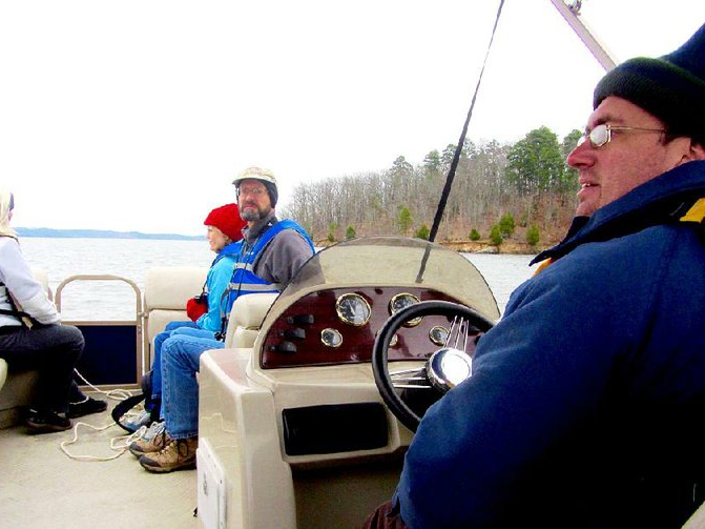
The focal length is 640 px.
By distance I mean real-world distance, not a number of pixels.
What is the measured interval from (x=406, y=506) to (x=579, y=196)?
0.61 m

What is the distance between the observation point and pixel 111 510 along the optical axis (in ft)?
9.03

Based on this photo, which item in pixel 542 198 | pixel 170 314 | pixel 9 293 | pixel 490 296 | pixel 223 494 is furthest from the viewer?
pixel 170 314

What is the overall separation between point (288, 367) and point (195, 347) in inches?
50.8

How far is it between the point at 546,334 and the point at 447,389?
66 cm

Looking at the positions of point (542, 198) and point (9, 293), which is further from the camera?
point (9, 293)

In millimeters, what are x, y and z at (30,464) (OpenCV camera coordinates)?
(-1648, 1023, 3271)

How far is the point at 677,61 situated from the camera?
1.00 meters

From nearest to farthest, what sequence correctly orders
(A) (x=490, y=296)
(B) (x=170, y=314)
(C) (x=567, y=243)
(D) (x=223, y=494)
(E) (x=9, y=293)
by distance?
(C) (x=567, y=243)
(D) (x=223, y=494)
(A) (x=490, y=296)
(E) (x=9, y=293)
(B) (x=170, y=314)

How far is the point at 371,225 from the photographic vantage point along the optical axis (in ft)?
8.24

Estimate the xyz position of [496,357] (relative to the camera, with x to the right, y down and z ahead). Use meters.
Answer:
(0.20, 0.13, 0.87)

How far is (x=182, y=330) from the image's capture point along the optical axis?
3497mm

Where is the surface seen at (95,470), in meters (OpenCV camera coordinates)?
(-1.29, 1.03, 3.20)

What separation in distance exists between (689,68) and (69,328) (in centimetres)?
374

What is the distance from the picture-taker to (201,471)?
202cm

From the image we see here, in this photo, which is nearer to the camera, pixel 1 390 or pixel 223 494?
pixel 223 494

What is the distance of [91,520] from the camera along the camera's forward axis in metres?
2.66

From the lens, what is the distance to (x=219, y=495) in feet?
5.74

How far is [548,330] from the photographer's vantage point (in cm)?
82

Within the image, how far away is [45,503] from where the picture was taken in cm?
282

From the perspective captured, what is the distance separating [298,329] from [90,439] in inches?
95.7

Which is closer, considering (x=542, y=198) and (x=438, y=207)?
(x=438, y=207)

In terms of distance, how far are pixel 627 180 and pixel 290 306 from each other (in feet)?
3.63
